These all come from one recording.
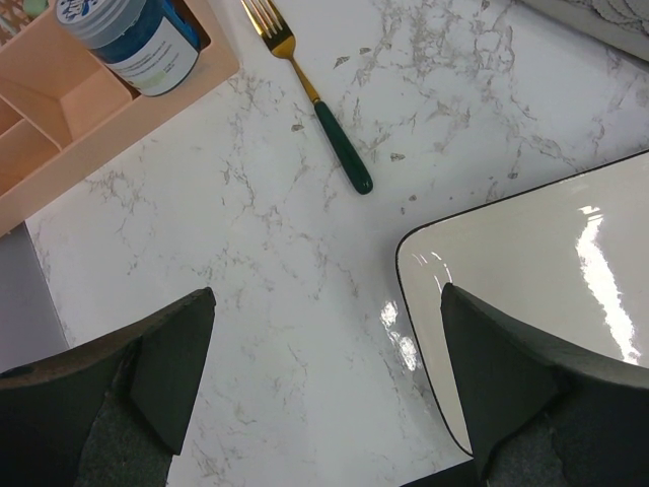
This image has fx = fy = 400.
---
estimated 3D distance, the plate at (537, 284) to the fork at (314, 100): 0.213 metres
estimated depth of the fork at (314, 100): 0.313 metres
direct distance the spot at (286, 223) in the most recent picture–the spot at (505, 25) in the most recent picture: 0.218 metres
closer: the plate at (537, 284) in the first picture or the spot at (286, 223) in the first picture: the plate at (537, 284) in the first picture
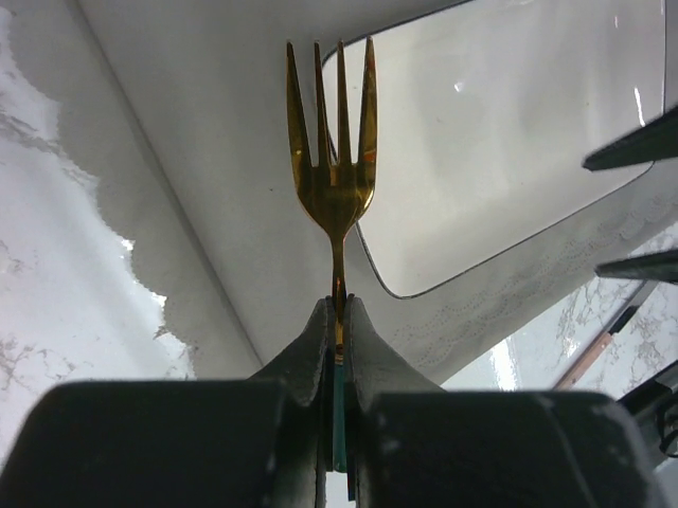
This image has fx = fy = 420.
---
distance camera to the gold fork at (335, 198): 0.129 metres
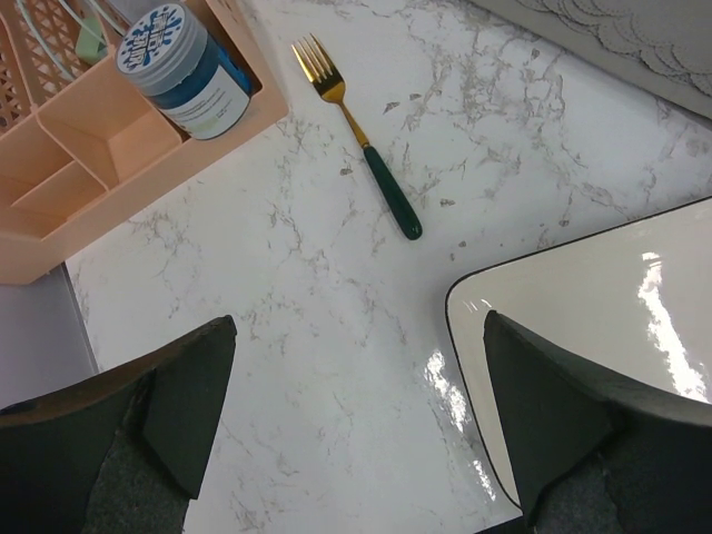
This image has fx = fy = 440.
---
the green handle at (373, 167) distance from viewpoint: 0.335 metres
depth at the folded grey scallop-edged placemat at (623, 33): 0.295 metres
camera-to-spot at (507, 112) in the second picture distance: 0.274 metres
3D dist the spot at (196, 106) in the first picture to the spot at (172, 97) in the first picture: 0.023 metres
